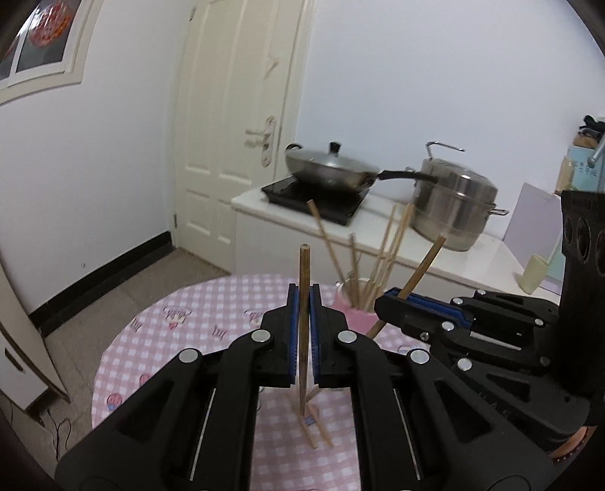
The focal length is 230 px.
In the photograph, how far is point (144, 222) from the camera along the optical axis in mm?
1394

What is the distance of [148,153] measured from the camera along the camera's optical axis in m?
1.243

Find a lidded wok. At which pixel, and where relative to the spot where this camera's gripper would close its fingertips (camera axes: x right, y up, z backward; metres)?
(333, 166), offset (0.077, 0.213, -0.482)

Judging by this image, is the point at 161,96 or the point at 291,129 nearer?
the point at 291,129

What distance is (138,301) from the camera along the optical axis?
1.108m

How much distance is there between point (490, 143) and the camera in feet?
2.241

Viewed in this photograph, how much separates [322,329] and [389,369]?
0.101ft

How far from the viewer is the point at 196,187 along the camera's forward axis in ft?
4.500

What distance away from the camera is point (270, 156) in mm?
1093

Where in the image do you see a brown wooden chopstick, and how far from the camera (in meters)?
[304,264], 0.111 meters

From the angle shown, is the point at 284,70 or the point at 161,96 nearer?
the point at 284,70

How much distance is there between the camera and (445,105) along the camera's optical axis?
0.711m

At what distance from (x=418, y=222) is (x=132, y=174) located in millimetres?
1600

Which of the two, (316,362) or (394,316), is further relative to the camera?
(394,316)

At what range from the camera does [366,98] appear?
830 millimetres

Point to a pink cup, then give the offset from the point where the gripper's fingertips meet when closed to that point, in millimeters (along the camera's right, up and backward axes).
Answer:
(354, 319), offset (67, -83, -166)

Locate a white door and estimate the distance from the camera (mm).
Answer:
(235,113), 1078 mm

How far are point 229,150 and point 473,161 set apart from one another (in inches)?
47.09

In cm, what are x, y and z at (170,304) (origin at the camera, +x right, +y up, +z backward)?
(-24.6, -13.2, -36.4)

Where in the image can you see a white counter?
(382, 227)

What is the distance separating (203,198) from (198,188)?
74 mm

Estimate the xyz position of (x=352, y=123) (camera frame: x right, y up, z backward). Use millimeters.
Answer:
(201, 461, -895)

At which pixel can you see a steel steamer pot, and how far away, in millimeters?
[454, 204], 551 millimeters
